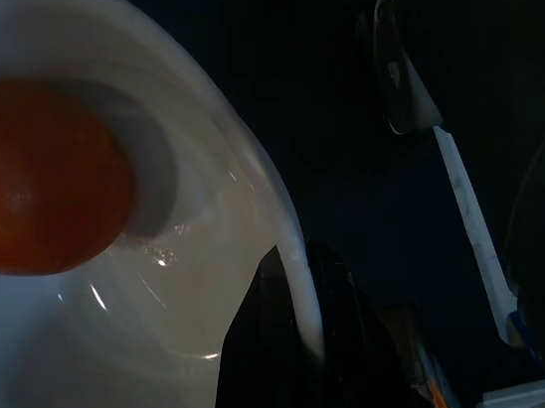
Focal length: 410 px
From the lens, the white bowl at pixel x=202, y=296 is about 13.6 cm away.
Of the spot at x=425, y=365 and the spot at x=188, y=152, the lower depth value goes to the spot at x=188, y=152.
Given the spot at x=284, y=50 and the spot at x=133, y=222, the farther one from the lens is the spot at x=284, y=50.
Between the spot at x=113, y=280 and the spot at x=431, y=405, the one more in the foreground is the spot at x=113, y=280.
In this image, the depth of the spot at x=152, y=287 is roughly 14.8 cm.
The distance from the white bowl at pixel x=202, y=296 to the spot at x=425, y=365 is 30.7 cm.
